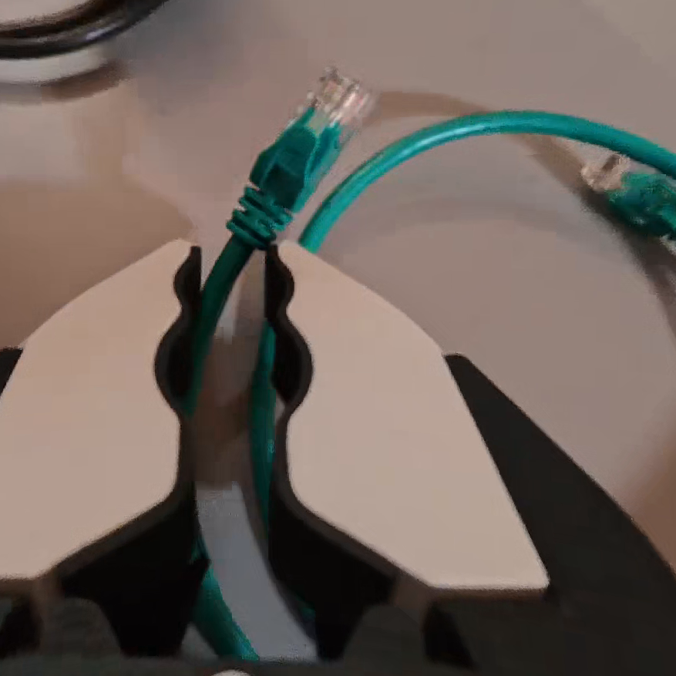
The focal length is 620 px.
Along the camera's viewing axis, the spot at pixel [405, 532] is 74 millimetres out.
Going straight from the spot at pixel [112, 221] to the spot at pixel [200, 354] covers 46 millimetres.
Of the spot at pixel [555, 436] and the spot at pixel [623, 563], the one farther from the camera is the spot at pixel [555, 436].
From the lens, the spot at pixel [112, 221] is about 157 millimetres away.
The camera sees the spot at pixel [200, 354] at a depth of 145 millimetres.
